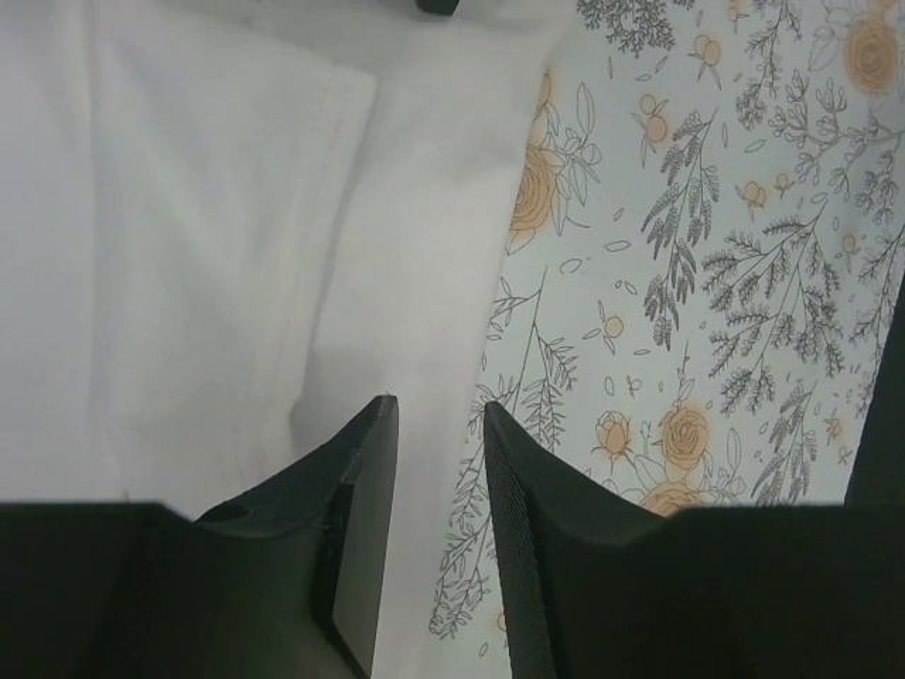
The forward distance from the fingertips along the tool axis to the white cloth at x=171, y=205 is 7.0 centimeters.
Measured left/right from the fingertips, the white cloth at x=171, y=205 sits 8.8 centimeters to the left.
